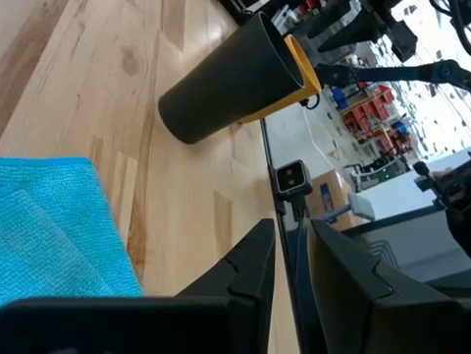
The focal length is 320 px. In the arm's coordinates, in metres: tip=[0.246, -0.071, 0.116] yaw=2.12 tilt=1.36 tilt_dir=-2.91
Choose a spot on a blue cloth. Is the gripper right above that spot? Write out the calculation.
Blue cloth: at (36, 246)
Where the gripper would land: (63, 333)
Gap right in the image ≈ -0.037 m
Gap up in the image ≈ 0.026 m
Image right, in the arm's axes = (cos(yaw), sin(yaw)) = (cos(2.12), sin(2.12)) = (-0.522, 0.853)
Image up, in the arm's axes = (-sin(yaw), cos(yaw)) = (-0.853, -0.522)
Move = gap right * image right + gap up * image up = -0.037 * (-0.522, 0.853) + 0.026 * (-0.853, -0.522) = (-0.003, -0.045) m
New position = tip + move = (0.246, -0.071) + (-0.003, -0.045) = (0.243, -0.116) m
Length of the move = sqrt((-0.003)^2 + (-0.045)^2) = 0.045 m
Lined up (within 0.02 m)? 0.045 >= 0.02, so no
